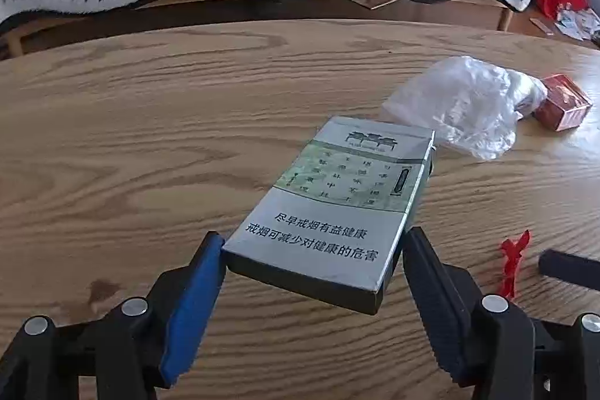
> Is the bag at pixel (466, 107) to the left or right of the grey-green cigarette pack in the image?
right
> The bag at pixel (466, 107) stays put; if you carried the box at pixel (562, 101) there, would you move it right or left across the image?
left
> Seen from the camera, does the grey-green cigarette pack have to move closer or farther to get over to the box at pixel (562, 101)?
farther
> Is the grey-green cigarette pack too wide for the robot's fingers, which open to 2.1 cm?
Yes
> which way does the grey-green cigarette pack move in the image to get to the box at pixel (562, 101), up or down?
up
